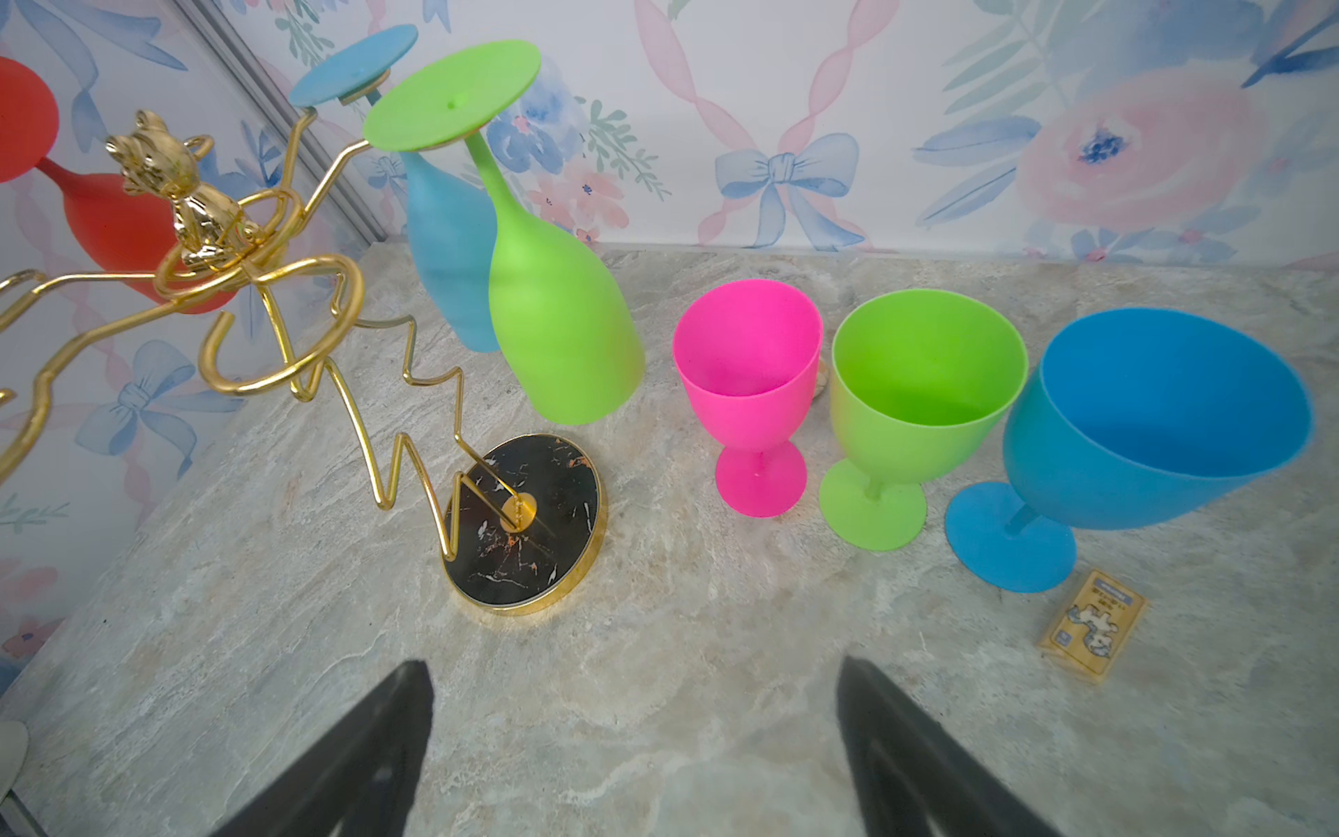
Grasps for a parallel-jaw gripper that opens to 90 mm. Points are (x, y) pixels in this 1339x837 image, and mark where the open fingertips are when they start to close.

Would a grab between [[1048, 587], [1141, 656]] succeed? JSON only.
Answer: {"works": true}

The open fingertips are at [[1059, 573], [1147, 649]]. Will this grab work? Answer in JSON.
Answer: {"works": true}

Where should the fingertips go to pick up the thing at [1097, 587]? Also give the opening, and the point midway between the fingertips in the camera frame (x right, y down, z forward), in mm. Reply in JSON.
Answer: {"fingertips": [[1040, 594], [1139, 662]], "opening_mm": 51, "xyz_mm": [280, 120, 288]}

